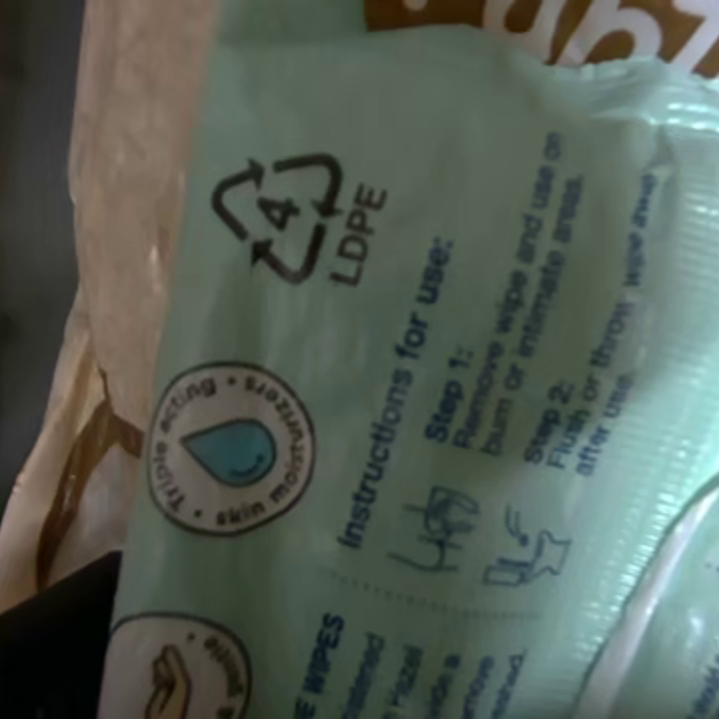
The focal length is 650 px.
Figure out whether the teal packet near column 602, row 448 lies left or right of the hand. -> Hmm, right.
